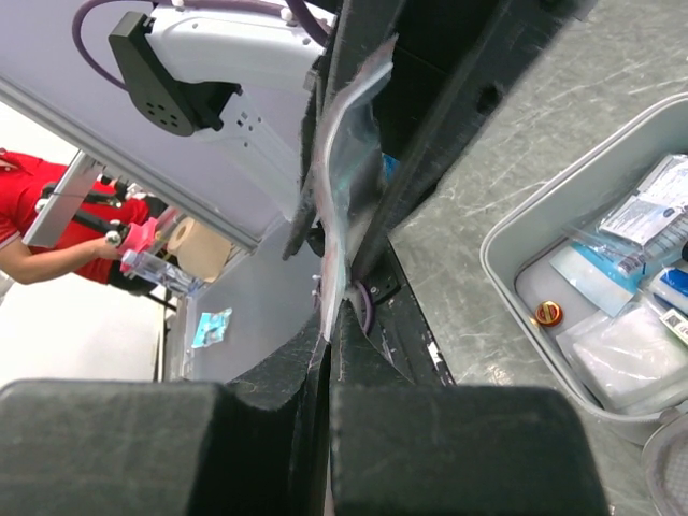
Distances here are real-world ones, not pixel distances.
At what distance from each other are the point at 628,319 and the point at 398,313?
0.925 feet

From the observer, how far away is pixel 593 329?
0.398 metres

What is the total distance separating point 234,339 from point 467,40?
775 millimetres

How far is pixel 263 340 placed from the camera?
0.768 m

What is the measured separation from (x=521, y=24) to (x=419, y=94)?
0.050 m

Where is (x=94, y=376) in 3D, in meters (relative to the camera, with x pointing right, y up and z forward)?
(-1.348, -0.631, 2.183)

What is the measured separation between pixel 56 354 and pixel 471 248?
7.618 ft

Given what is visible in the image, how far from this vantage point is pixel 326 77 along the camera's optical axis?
149 mm

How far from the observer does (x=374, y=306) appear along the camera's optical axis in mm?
623

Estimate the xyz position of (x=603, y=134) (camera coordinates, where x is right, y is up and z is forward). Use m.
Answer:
(0.309, 0.149, 0.514)

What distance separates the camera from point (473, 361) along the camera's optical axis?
48.2cm

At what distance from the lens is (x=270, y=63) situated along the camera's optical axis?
0.311 m

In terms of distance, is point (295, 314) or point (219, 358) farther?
point (219, 358)

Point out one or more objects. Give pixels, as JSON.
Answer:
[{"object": "clear packet", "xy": [629, 356]}, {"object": "clear plastic pouch", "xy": [346, 161]}]

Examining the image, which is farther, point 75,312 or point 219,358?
point 75,312

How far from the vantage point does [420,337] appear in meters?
0.547

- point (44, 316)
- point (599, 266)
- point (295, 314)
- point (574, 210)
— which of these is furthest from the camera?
point (44, 316)

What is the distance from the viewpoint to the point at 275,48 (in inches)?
11.73
